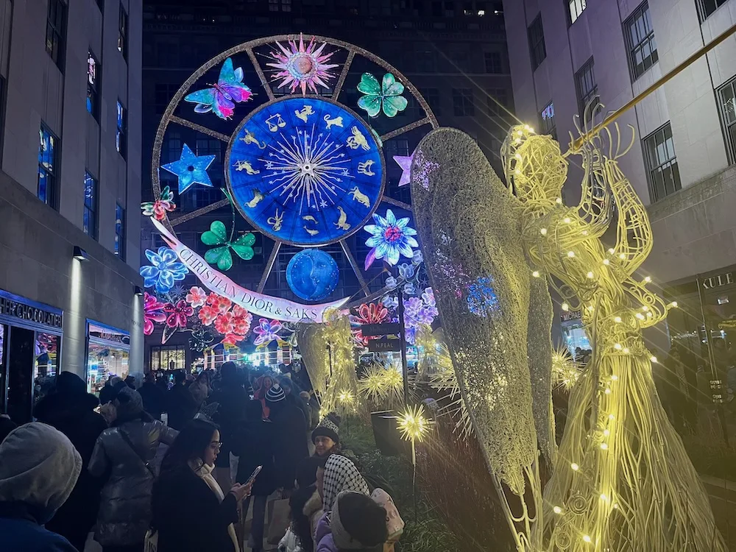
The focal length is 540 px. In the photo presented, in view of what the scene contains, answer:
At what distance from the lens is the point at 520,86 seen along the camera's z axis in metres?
17.0

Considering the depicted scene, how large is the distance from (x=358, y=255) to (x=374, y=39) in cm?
1214

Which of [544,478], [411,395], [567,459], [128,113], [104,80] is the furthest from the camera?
[128,113]

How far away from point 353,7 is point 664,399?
2936 centimetres

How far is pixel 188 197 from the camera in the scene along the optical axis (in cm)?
2873

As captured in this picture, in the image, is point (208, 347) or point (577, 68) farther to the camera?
point (208, 347)

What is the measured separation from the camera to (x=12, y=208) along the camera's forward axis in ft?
23.1

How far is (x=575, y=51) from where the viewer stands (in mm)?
13695

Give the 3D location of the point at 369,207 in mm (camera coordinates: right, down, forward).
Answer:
(43, -1582, 12508)

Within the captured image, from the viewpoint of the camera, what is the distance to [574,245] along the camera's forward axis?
299 centimetres

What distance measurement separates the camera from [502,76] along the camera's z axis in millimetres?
31906

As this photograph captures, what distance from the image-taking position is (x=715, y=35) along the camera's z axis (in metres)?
8.77

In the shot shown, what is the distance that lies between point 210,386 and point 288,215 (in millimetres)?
4379

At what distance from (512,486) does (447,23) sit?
33.0 metres

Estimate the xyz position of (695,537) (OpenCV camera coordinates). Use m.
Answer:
(1.64, 1.31, 2.70)

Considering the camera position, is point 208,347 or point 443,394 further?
point 208,347

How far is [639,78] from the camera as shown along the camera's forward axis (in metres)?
11.2

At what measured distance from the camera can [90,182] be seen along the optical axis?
11.1 metres

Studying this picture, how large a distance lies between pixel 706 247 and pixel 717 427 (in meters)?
3.94

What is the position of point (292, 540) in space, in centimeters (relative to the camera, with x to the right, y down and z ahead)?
(-54, 188, 382)

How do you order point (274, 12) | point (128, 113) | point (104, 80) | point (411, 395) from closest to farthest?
point (411, 395) → point (104, 80) → point (128, 113) → point (274, 12)

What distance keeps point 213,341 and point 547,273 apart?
22.8m

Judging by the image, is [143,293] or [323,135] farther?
[143,293]
